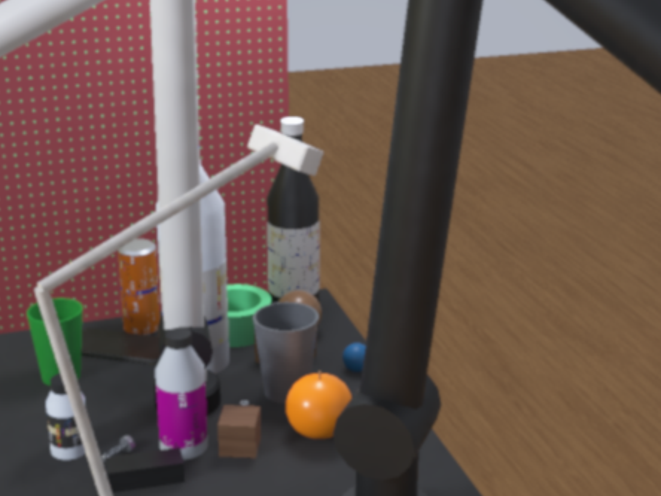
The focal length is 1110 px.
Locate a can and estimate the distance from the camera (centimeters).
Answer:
(139, 286), 157.5 centimeters

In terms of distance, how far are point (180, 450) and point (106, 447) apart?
0.363 ft

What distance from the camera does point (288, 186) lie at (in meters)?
1.577

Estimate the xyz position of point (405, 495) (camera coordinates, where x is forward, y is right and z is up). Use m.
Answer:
(1.144, 0.077, -0.253)

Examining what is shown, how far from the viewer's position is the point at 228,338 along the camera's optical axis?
1532 millimetres

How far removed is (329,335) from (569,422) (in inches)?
55.25

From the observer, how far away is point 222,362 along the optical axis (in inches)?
59.80

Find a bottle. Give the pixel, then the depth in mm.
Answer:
[182,396], 1294 mm

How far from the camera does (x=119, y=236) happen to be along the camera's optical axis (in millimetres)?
1023

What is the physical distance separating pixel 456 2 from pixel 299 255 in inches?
28.93

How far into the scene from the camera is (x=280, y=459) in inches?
52.28

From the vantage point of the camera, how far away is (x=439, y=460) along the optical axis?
1.325 m

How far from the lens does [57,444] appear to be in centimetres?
132.2

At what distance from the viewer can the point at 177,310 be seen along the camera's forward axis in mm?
1360

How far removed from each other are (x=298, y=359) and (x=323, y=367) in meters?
0.123

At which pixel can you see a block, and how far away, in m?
(145, 469), 1.266 m

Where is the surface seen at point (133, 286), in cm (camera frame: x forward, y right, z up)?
(157.5, -27.9, -5.5)
